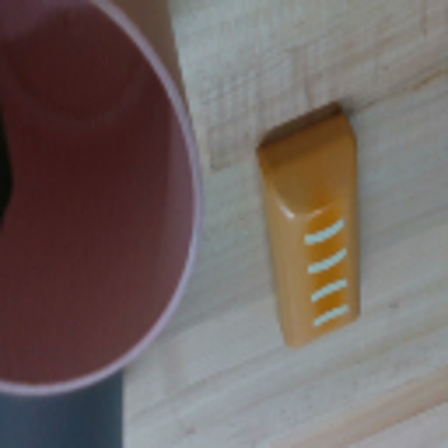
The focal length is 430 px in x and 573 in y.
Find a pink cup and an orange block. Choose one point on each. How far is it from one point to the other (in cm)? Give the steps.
Pink cup: at (89, 194), depth: about 14.5 cm
Orange block: at (320, 229), depth: about 20.6 cm
Offset in the image plane: about 9.1 cm
Depth offset = 20.6 - 14.5 = 6.1 cm
Distance = sqrt(offset in the image plane^2 + depth offset^2) = sqrt(9.1^2 + 6.1^2) = 11.0 cm
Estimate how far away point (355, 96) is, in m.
0.21
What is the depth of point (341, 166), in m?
0.20
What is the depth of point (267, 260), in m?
0.24
